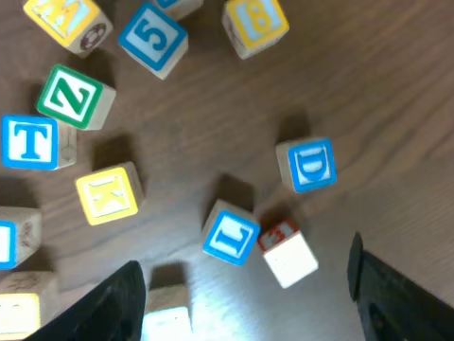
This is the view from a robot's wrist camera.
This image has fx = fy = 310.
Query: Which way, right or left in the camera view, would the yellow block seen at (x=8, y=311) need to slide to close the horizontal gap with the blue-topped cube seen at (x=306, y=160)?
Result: right
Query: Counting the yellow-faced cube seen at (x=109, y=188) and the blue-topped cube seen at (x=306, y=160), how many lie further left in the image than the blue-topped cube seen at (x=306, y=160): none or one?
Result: one
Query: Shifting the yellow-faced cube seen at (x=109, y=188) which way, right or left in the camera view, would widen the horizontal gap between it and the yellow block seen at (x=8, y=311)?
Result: right
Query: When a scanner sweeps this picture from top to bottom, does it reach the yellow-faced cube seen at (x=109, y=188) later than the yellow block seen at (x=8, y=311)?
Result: no
